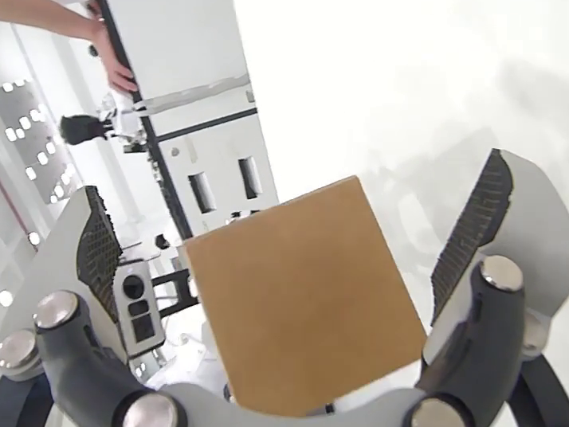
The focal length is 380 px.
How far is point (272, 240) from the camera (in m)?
0.161
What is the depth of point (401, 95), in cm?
26.8
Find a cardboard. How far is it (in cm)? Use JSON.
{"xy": [303, 295], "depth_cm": 15.9}
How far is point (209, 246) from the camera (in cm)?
15.6
